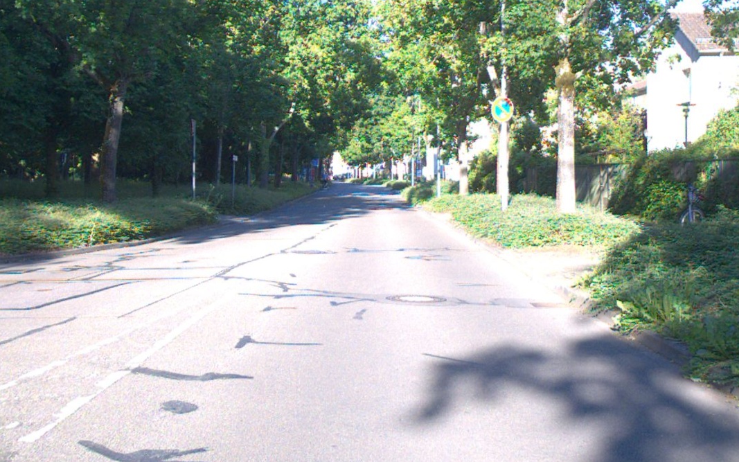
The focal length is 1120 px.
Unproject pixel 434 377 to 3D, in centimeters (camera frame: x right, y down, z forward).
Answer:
(50, 106, 860)

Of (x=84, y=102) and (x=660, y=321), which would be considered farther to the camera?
(x=84, y=102)

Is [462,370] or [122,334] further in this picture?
[122,334]

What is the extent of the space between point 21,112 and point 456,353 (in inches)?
1508

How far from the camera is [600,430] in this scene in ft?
23.0

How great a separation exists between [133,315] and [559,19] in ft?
48.6

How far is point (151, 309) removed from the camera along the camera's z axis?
1240 centimetres

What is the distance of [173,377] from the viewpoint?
8.53 metres

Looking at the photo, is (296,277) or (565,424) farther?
(296,277)

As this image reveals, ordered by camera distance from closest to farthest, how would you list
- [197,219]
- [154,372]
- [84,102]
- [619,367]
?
[154,372] < [619,367] < [197,219] < [84,102]

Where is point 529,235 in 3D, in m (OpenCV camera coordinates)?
(3.24, 0.09, 22.61)

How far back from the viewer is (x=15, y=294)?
1458cm

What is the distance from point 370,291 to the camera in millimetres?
14913

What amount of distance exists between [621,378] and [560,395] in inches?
33.1

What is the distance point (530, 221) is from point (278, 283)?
358 inches

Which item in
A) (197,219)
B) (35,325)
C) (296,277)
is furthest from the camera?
(197,219)

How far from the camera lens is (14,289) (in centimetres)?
1522

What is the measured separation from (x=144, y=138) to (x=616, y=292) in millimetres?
36670

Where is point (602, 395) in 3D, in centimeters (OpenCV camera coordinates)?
(166, 111, 798)

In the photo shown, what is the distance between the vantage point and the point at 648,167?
32.4 m

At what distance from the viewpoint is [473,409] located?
7.52m

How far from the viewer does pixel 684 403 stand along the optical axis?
7.79m

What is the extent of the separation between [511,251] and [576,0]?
20.6 feet
